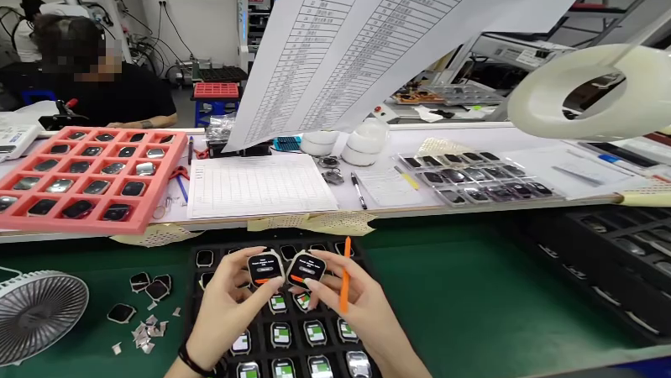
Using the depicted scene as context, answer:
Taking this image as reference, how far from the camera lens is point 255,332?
21.63 inches

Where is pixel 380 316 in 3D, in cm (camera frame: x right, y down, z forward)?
(3.7, 15.7, 29.6)

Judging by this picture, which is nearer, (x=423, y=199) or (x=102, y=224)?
(x=102, y=224)

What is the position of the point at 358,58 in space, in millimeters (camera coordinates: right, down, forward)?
(22, -165, 255)

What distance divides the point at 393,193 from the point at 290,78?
0.486 meters

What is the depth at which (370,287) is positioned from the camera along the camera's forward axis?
0.315 metres

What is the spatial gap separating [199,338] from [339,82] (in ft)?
1.170

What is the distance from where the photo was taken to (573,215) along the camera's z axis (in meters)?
0.947

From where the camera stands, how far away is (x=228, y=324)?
0.250 meters

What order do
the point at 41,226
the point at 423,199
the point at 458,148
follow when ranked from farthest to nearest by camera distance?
the point at 458,148
the point at 423,199
the point at 41,226

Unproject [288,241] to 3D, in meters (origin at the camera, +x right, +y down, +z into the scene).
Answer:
(-0.128, 0.185, 0.743)

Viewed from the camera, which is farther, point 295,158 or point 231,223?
point 295,158

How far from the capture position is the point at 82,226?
0.364m

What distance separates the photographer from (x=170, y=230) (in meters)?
0.473

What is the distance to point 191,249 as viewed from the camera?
623 mm

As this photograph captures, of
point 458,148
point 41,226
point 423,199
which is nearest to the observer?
point 41,226

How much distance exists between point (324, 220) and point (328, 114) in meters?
0.338

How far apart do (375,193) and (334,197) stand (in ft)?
0.323

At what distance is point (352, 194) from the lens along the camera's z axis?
24.64 inches

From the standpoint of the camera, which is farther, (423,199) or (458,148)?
(458,148)

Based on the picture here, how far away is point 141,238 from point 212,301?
0.346m

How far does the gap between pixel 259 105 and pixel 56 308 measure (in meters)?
0.592

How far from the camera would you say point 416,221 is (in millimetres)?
849
